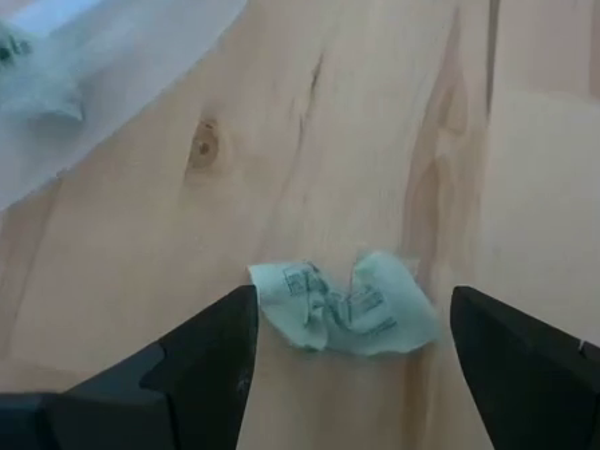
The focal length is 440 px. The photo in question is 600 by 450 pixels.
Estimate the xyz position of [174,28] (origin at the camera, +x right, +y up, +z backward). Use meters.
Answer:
(-0.039, 0.061, -0.137)

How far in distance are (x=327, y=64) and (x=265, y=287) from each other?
73 mm

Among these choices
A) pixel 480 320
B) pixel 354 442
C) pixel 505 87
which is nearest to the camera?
pixel 480 320

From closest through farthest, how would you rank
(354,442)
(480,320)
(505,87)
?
(480,320) → (354,442) → (505,87)

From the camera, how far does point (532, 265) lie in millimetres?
129

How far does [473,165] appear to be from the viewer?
0.440 feet

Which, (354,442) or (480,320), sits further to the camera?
(354,442)

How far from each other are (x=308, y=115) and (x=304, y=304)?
0.058m

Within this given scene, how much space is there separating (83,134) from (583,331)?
6.31 inches

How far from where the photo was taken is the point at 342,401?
0.120 meters

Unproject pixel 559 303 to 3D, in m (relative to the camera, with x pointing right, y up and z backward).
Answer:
(0.078, -0.024, -0.127)

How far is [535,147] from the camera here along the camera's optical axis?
136 millimetres

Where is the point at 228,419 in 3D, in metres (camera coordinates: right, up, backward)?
(-0.013, -0.037, -0.082)

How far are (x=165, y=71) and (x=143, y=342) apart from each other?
3.18 inches

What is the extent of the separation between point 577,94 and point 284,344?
0.409ft

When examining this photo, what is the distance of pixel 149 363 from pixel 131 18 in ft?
0.376

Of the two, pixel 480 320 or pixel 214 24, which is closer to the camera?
pixel 480 320

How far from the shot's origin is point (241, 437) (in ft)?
0.387

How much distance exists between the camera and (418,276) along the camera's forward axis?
127 millimetres

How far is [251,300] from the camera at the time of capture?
0.323ft

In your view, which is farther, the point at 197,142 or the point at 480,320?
the point at 197,142

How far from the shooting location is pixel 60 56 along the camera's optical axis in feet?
0.438

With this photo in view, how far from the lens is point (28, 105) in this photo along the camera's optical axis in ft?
0.424
